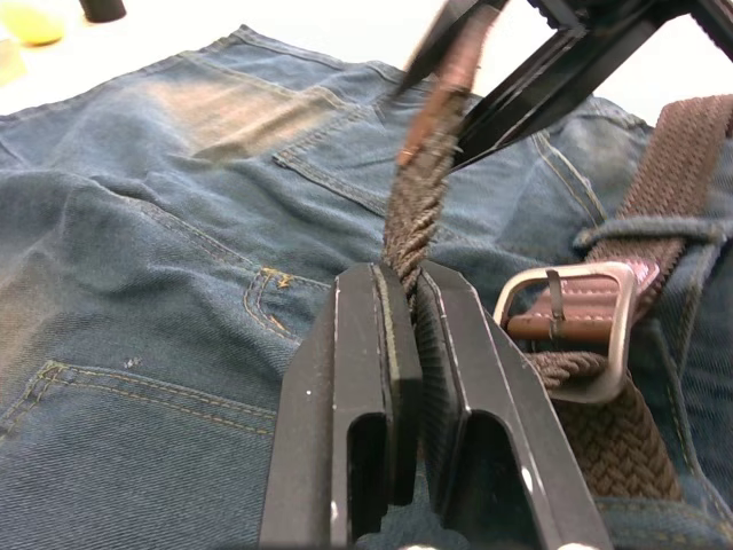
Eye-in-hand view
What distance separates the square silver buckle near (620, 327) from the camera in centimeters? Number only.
13.4

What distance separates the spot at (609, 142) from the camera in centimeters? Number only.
27.0

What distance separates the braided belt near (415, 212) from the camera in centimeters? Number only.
8.8

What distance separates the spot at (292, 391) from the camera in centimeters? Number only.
6.2

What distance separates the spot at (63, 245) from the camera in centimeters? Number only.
23.8

